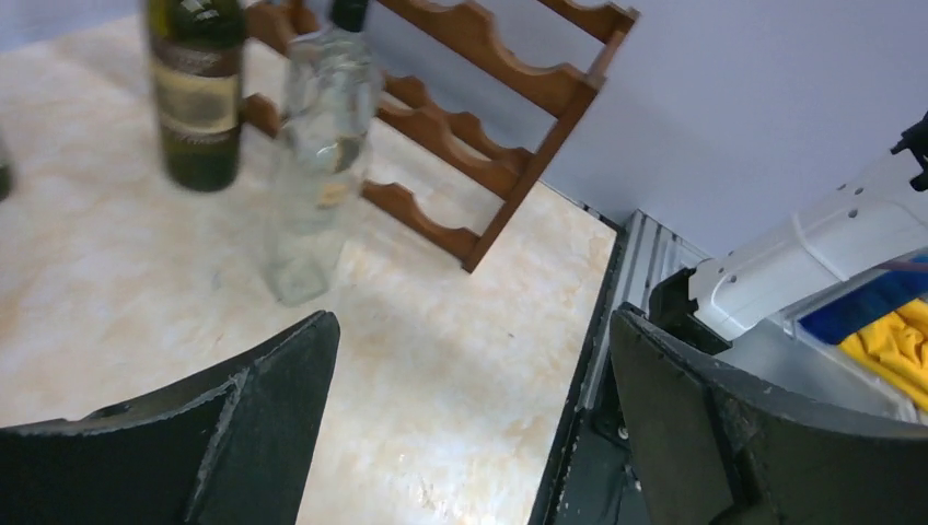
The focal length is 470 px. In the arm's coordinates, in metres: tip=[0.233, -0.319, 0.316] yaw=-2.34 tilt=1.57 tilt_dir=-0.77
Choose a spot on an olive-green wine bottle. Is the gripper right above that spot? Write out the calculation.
Olive-green wine bottle: at (198, 30)
Where the gripper would land: (343, 520)
Error right in the picture: about -0.186 m
Error up in the picture: about 0.280 m
Picture right, in the arm's axes = (cos(yaw), sin(yaw)) = (cos(-2.34), sin(-2.34)) = (-0.696, -0.718)
Picture up, in the arm's axes = (-sin(yaw), cos(yaw)) = (0.718, -0.696)
Move = error right * picture right + error up * picture up = -0.186 * (-0.696, -0.718) + 0.280 * (0.718, -0.696) = (0.330, -0.061) m
New position = tip + move = (0.233, -0.319) + (0.330, -0.061) = (0.563, -0.380) m
Distance to move = sqrt(0.330^2 + (-0.061)^2) = 0.336 m
Lined up (within 0.02 m)? 0.336 >= 0.02, so no
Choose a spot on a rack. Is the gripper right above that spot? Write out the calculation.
Rack: at (558, 88)
Where the gripper would land: (343, 520)
Error right in the picture: about 0.094 m
Error up in the picture: about 0.284 m
Picture right, in the arm's axes = (cos(yaw), sin(yaw)) = (cos(-2.34), sin(-2.34)) = (-0.696, -0.718)
Picture up, in the arm's axes = (-sin(yaw), cos(yaw)) = (0.718, -0.696)
Move = error right * picture right + error up * picture up = 0.094 * (-0.696, -0.718) + 0.284 * (0.718, -0.696) = (0.138, -0.265) m
New position = tip + move = (0.233, -0.319) + (0.138, -0.265) = (0.371, -0.584) m
Distance to move = sqrt(0.138^2 + (-0.265)^2) = 0.299 m
Lined up (within 0.02 m)? 0.299 >= 0.02, so no
